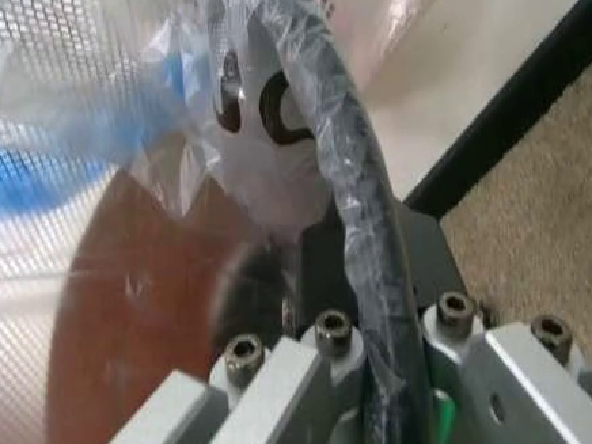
Guess how far point <545, 265> is from the lens. Measure in cm.

approximately 39.7 cm

What's the camera depth reading for point <6, 26>? Measure in cm.

approximately 14.9 cm

Give me the range from the camera to point <589, 150>. Measure in cm.

approximately 38.6 cm

